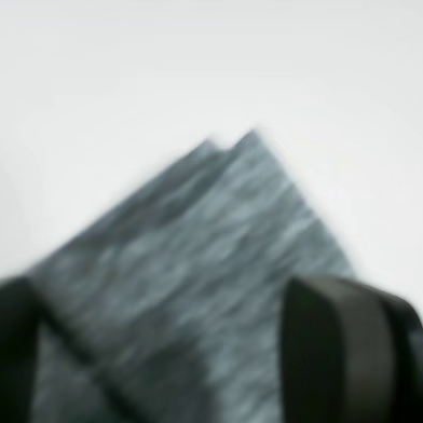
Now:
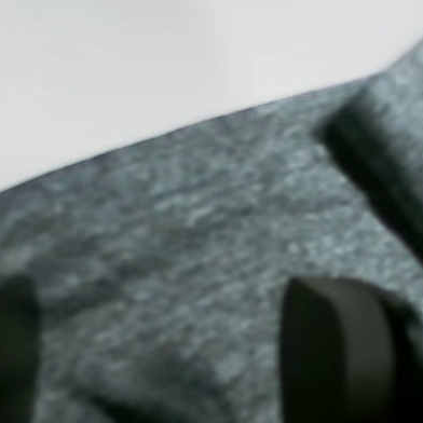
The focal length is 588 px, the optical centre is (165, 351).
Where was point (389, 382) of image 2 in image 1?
on the gripper
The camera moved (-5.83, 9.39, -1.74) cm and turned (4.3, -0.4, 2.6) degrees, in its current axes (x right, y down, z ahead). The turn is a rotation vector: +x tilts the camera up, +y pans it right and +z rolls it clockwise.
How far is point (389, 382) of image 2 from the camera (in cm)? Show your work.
In image 1: it moves with the camera, so can't triangulate
Depth: about 8.2 cm
